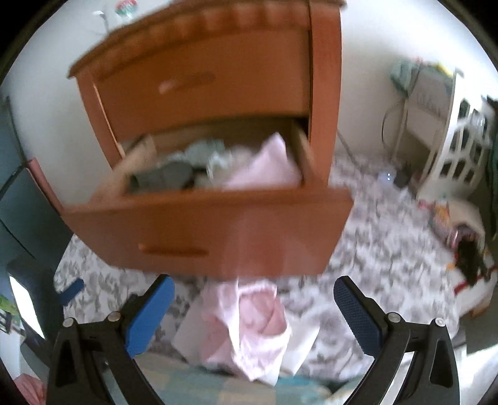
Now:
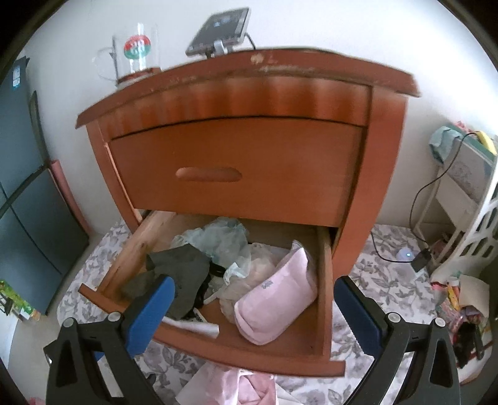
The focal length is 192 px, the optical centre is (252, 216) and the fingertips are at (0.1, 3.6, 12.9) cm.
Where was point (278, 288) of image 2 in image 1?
[261, 170]
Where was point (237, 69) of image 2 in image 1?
[210, 1]
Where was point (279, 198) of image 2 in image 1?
[249, 91]
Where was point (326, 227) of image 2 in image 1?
[296, 118]
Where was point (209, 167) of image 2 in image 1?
[188, 76]
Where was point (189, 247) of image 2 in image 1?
[172, 163]
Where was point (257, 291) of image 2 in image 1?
[241, 175]
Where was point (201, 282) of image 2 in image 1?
[185, 180]
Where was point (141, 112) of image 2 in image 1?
[130, 46]
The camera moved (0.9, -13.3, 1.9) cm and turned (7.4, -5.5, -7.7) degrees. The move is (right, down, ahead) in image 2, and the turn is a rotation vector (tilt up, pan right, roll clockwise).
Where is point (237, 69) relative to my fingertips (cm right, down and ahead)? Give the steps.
In image 1: (210, 1)
Lens distortion: too large to triangulate
Estimated depth ≈ 13.9 cm
Right of the camera ≈ -1.4 cm
Down from the camera ≈ -13.6 cm
Offset = (right, down, depth) - fingertips = (-1.4, -13.6, 13.9) - (0.1, 3.6, 12.9) = (-1.5, -17.2, 1.0) cm
Between the fingers? no
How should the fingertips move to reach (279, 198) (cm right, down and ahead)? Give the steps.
In image 1: (249, 91)
Lens distortion: too large to triangulate
Estimated depth ≈ 26.0 cm
Right of the camera = (x - centre x) * depth / focal length = (279 - 252) * 26.0 / 192 = 3.7 cm
Down from the camera = (y - centre y) * depth / focal length = (198 - 216) * 26.0 / 192 = -2.4 cm
Offset = (right, down, depth) - fingertips = (3.7, -2.4, 26.0) - (0.1, 3.6, 12.9) = (3.6, -6.0, 13.1) cm
Between the fingers? no
